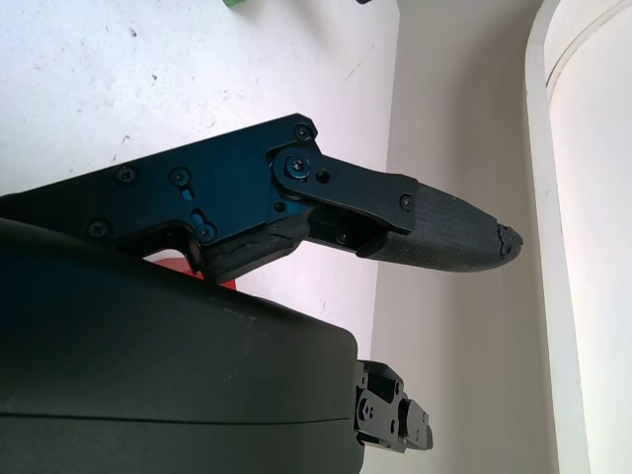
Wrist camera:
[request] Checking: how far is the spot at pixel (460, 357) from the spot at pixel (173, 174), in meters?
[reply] 0.772 meters
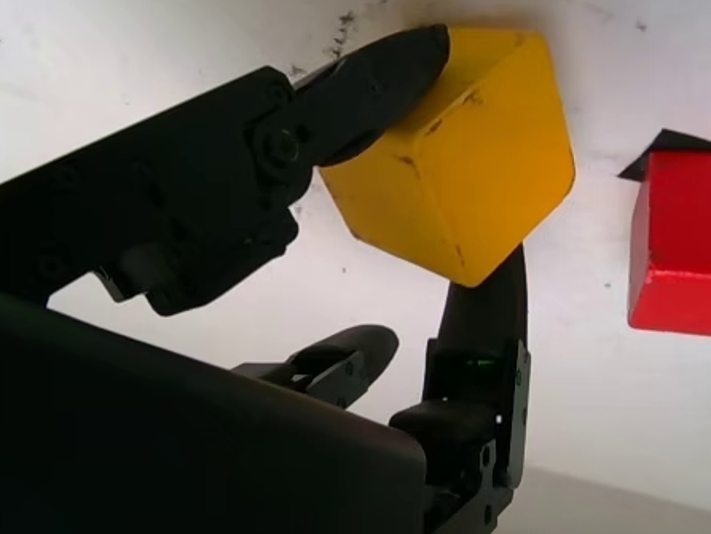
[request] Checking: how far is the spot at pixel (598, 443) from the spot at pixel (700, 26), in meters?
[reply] 0.444 meters
